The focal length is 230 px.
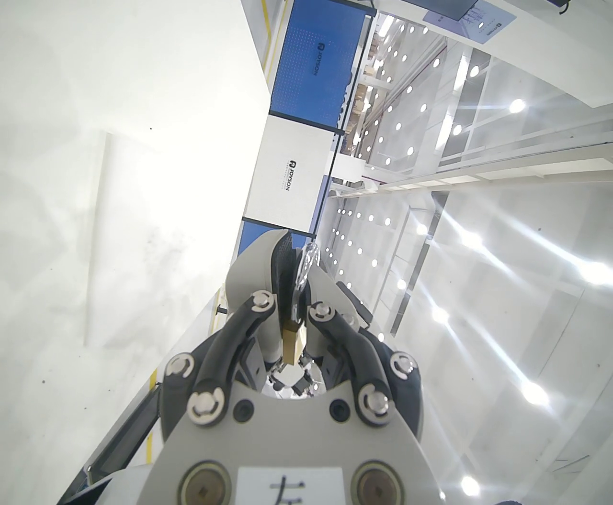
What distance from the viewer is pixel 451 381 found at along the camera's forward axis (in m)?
6.40

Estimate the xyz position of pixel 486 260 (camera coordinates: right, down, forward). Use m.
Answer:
(5.199, 0.235, 6.153)

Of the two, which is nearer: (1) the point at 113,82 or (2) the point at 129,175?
(1) the point at 113,82

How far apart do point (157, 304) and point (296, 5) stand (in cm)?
373.5

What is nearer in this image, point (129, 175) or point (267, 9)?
point (129, 175)

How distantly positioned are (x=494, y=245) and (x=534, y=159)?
2287 mm

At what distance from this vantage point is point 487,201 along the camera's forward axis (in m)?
6.30

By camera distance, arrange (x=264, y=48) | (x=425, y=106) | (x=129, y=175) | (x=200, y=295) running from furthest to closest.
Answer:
1. (x=425, y=106)
2. (x=264, y=48)
3. (x=200, y=295)
4. (x=129, y=175)

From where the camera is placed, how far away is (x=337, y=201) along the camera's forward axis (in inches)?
471.90

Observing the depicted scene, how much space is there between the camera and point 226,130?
39.1cm

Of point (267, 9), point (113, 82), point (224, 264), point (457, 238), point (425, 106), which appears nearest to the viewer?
point (113, 82)

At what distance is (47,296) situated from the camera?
0.15 metres

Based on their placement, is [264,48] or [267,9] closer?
[267,9]

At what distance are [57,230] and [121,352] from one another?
0.19 m

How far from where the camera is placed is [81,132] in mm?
146

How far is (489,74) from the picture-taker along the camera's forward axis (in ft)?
19.57

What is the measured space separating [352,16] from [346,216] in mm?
9710

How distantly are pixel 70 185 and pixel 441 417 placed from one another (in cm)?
904.0

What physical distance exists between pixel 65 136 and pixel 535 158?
23.774 ft

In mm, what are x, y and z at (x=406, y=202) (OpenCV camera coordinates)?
(4267, -1985, 9017)

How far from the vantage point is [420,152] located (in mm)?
8354

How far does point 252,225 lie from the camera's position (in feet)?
10.65

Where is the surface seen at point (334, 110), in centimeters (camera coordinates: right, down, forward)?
(44.5, -177.4, 281.7)
